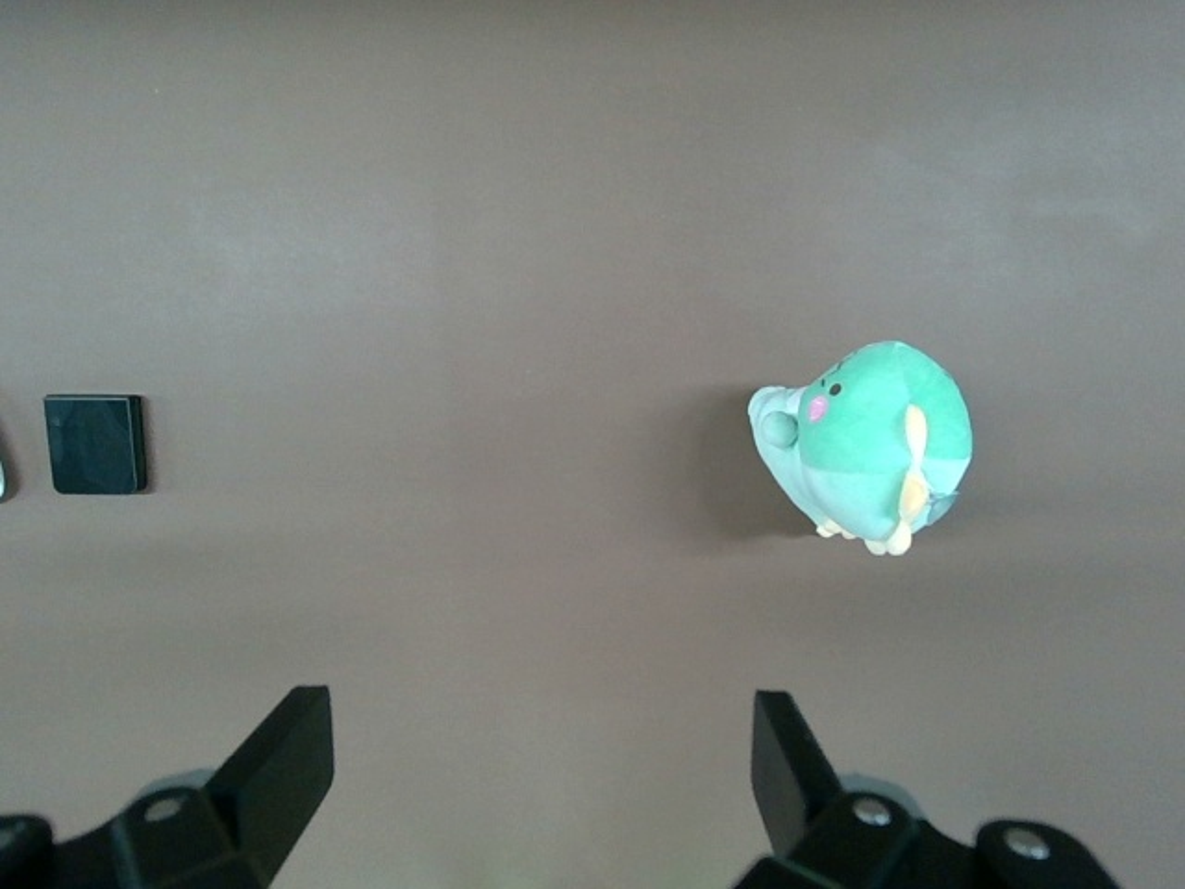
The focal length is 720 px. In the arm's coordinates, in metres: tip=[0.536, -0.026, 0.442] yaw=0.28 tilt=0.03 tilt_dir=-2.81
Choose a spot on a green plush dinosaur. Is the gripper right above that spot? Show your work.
Green plush dinosaur: pixel (865, 445)
Going straight down, the gripper lands at: (594, 455)
Error right in the picture: about 0.167 m
Error up in the picture: about 0.027 m
Picture right, in the arm's axes = (cos(yaw), sin(yaw)) = (cos(0.28), sin(0.28)) = (0.961, 0.276)
Picture up, in the arm's axes = (-sin(yaw), cos(yaw)) = (-0.276, 0.961)
Move = error right * picture right + error up * picture up = 0.167 * (0.961, 0.276) + 0.027 * (-0.276, 0.961) = (0.153, 0.072) m
New position = tip + move = (0.536, -0.026) + (0.153, 0.072) = (0.689, 0.046) m
Distance to move = sqrt(0.153^2 + 0.072^2) = 0.169 m
Lined up (within 0.02 m)? 0.169 >= 0.02, so no
